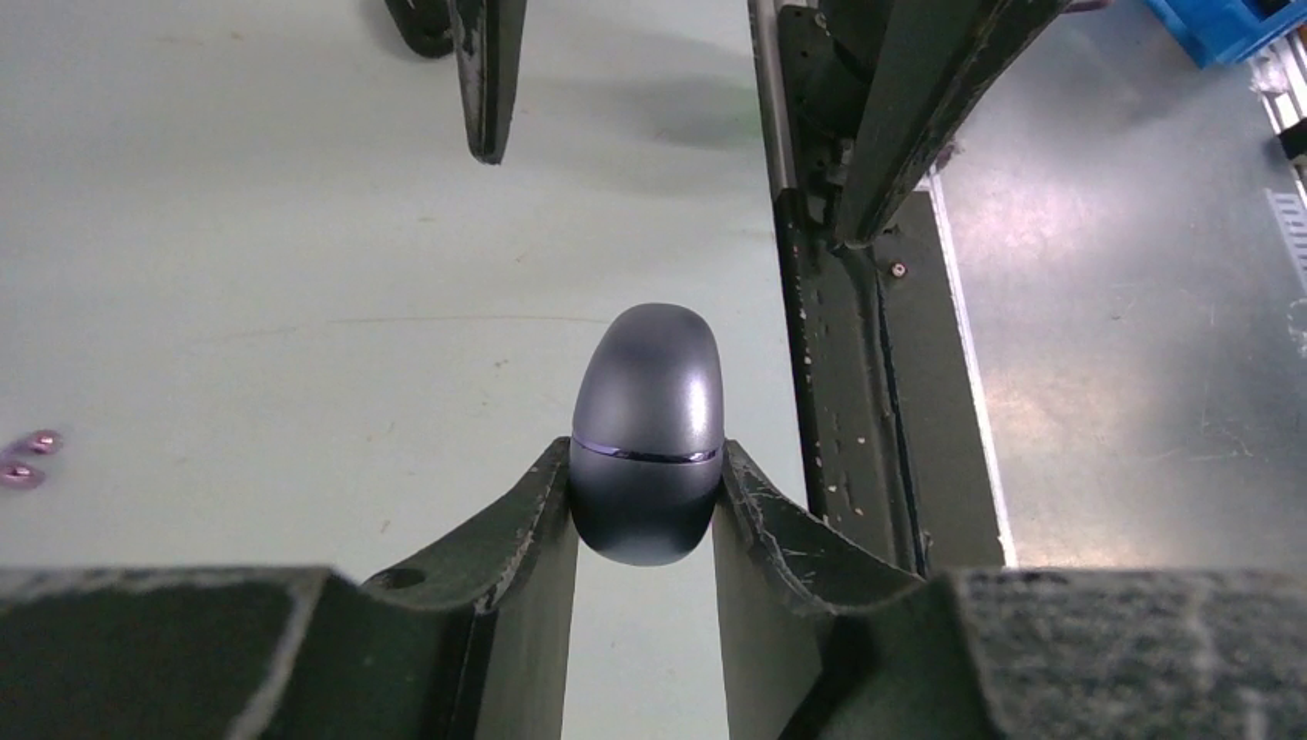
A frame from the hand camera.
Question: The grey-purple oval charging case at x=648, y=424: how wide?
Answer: 0.03 m

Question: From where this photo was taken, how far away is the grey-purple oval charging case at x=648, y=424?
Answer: 0.11 m

